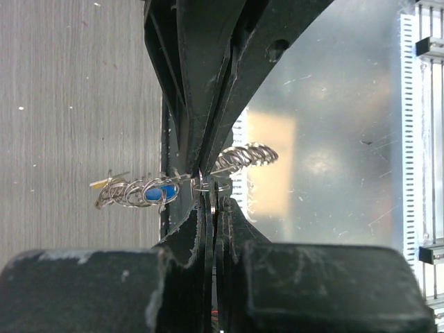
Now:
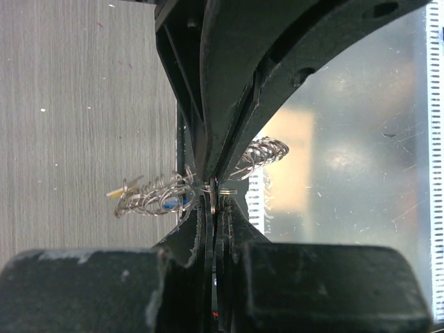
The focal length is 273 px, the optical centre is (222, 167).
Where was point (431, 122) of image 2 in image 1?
[404, 131]
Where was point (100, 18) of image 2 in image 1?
[84, 16]
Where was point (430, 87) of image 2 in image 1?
[404, 98]
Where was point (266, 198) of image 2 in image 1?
[249, 202]
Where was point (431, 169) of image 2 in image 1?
[405, 176]
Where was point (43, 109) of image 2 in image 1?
[21, 108]
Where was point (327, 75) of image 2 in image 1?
[310, 83]
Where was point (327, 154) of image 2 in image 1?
[308, 159]
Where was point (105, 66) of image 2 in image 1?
[89, 66]
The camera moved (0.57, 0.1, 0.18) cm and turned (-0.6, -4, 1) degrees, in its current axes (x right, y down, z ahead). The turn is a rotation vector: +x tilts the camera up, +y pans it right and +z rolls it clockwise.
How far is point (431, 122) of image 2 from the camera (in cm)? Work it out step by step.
Match in image 1: (404, 131)
Lens distortion: small
Corrected for the turn = (404, 131) rotated by (0.6, 4, -1) degrees = (433, 123)
Parallax in x = 433 − 431 = 2 px, too small to triangulate
Depth ≈ 51.6 cm
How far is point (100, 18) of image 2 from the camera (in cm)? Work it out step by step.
Match in image 1: (84, 16)
Lens distortion: small
Corrected for the turn = (84, 16) rotated by (0.6, 4, -1) degrees = (104, 19)
Parallax in x = 104 − 100 = 4 px, too small to triangulate
Depth ≈ 40.1 cm
